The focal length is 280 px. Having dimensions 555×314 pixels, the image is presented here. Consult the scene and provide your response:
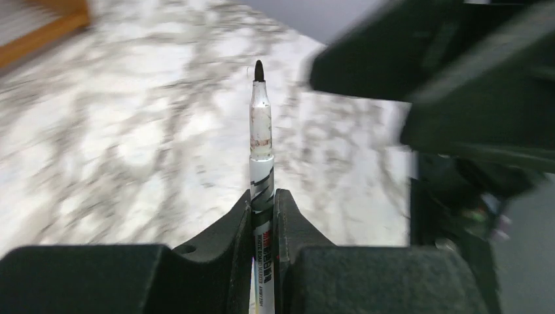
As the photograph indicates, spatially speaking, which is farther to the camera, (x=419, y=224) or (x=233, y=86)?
(x=233, y=86)

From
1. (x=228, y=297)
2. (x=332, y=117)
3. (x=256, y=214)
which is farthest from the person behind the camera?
(x=332, y=117)

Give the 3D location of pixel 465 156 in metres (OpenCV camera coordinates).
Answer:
(0.048, -0.001, 0.072)

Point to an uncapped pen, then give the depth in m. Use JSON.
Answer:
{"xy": [260, 131], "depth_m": 0.105}

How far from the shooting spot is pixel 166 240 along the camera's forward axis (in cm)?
25.9

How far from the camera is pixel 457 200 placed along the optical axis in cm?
37.9

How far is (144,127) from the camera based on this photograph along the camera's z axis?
1.049 feet

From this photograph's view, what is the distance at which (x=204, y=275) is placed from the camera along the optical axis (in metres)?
0.046

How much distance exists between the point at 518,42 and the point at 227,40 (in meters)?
0.461

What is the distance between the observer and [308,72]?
4.45 inches

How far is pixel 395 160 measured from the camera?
0.429 meters

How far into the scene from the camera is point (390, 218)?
360mm

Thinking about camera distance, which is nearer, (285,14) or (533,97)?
(533,97)

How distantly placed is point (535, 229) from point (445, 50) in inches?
18.57

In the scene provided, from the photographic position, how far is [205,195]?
0.297m

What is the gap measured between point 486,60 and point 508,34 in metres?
0.011

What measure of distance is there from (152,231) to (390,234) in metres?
0.268

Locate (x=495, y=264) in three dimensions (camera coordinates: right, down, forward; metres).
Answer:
(0.283, 0.137, 0.368)
